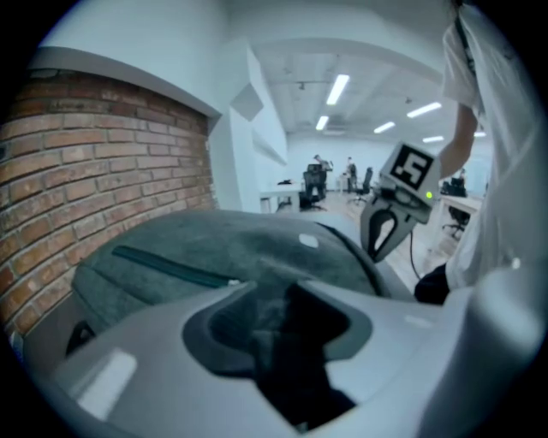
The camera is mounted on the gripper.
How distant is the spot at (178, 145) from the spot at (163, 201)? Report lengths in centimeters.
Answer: Just about 31.8 cm.
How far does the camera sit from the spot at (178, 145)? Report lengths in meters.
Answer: Depth: 0.543 m.
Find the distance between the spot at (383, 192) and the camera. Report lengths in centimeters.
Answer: Its depth is about 16.8 cm.
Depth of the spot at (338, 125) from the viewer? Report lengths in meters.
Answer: Its depth is about 4.064 m.
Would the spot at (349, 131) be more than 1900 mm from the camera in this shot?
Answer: yes
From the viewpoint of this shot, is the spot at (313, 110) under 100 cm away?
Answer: no
